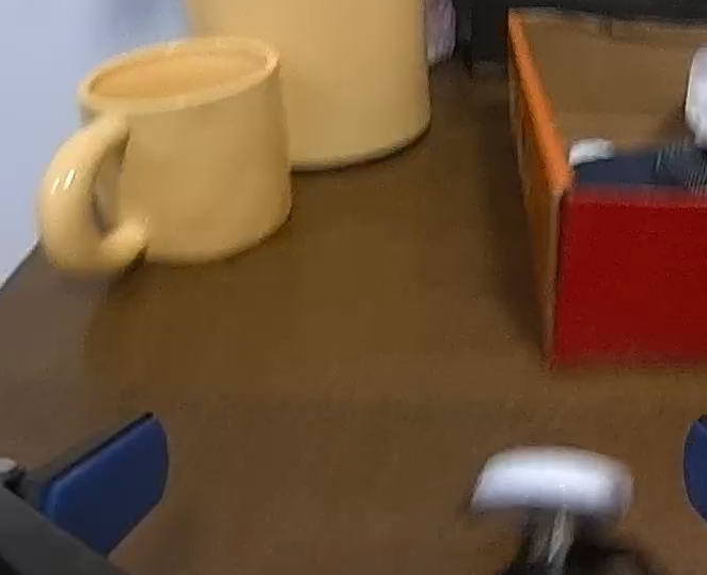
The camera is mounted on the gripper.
Which has the lower depth value, the surface at (x=665, y=265) or the brown wooden tabletop located at (x=320, y=317)?
The surface at (x=665, y=265) is in front.
Which is nearer to us in this shot, the surface at (x=314, y=407) or the surface at (x=249, y=235)?
That's the surface at (x=314, y=407).
What's nearer the camera in this picture, the surface at (x=141, y=60) or the surface at (x=298, y=449)?
Going with the surface at (x=298, y=449).
Is the surface at (x=352, y=329) at less than 65 centimetres from the camera? Return a boolean.
true
